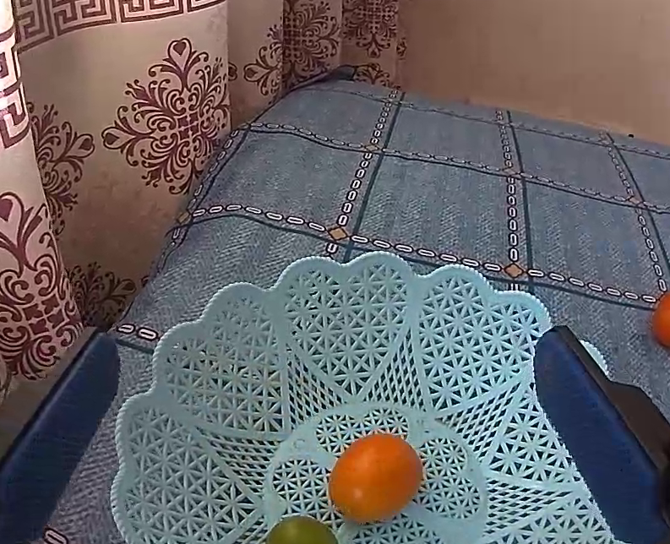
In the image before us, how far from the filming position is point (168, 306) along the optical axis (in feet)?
0.98

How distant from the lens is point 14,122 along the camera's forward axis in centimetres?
18.4

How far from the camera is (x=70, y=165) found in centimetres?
36.9

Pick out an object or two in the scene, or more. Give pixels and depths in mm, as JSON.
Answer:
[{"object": "glossy orange fruit", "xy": [375, 476], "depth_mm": 197}, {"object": "pale blue lattice basket", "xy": [242, 361], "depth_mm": 248}]

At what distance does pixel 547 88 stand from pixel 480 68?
0.540 ft

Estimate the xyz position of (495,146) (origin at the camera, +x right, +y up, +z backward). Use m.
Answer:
(0.155, 0.117, -0.472)

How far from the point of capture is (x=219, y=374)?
238mm

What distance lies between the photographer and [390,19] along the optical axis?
2.415 ft

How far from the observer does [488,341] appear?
0.859 ft

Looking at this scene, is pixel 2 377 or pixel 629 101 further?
pixel 629 101

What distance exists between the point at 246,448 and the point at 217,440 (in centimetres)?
1.6

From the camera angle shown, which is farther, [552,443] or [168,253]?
[168,253]

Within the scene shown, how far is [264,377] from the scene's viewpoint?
0.25 m

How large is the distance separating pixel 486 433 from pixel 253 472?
0.11 meters

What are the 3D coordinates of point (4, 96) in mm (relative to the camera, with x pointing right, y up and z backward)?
(-136, 67, -173)

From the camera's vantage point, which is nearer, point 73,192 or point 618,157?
point 73,192

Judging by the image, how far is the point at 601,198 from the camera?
0.42 meters

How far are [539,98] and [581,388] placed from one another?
3.793 feet
